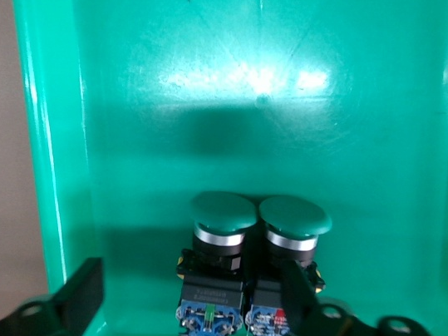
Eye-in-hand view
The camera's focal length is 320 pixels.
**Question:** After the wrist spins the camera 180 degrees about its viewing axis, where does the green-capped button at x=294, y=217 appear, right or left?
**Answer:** left

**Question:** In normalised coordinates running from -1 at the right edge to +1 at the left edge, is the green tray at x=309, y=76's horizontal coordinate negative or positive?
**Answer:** negative

